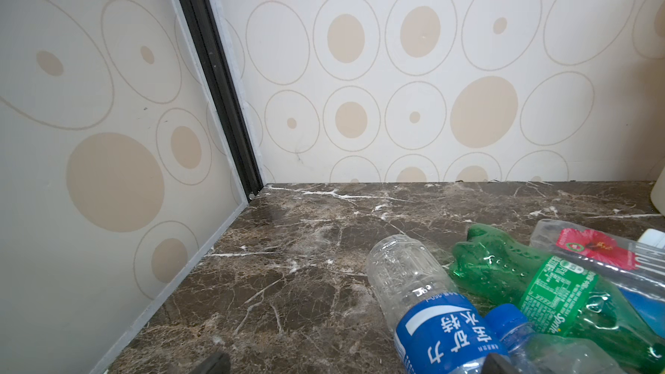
In image terms, is the needed movement of the blue cap located at (506,318) to the left or to the right to align it with the gripper?
[A] right
[B] left
-> [B]
Which sideways move, left or right, lines the gripper up with the green plastic bottle?
[A] right
[B] left
-> [A]
